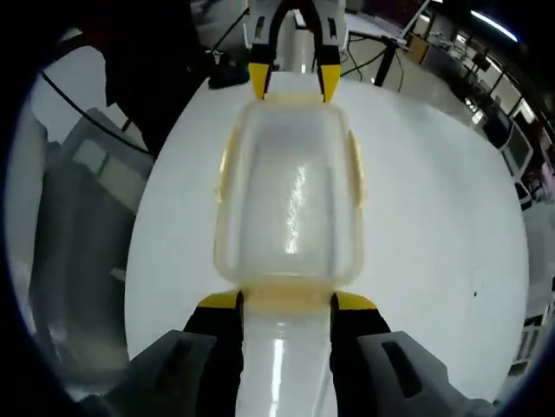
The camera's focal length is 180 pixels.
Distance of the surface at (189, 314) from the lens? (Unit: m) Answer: 0.174
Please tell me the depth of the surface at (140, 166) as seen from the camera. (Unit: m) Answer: 0.240
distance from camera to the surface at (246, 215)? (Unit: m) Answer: 0.210
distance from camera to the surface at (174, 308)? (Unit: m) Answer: 0.175
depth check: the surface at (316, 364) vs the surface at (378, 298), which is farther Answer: surface at (378, 298)
